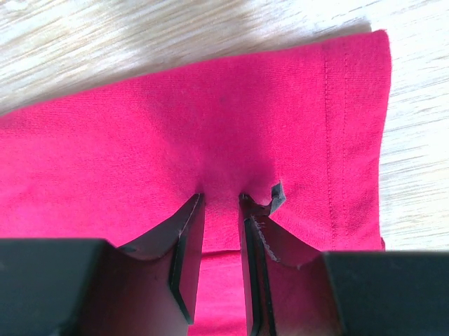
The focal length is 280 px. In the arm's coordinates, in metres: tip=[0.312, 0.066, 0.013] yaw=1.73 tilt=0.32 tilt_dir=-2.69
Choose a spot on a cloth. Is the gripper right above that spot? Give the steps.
Cloth: at (103, 161)
Where the gripper would land: (220, 200)
Gap right in the picture: about -0.060 m
Gap up in the picture: about 0.022 m
Picture right, in the arm's axes = (cos(yaw), sin(yaw)) = (cos(1.73), sin(1.73)) = (-0.159, 0.987)
Picture up, in the arm's axes = (-sin(yaw), cos(yaw)) = (-0.987, -0.159)
Move = gap right * picture right + gap up * picture up = -0.060 * (-0.159, 0.987) + 0.022 * (-0.987, -0.159) = (-0.012, -0.063) m
Target = tip + move = (0.312, 0.066) + (-0.012, -0.063) = (0.300, 0.003) m
Distance to move = sqrt((-0.012)^2 + (-0.063)^2) = 0.064 m
Lined up (within 0.02 m)? 0.064 >= 0.02, so no
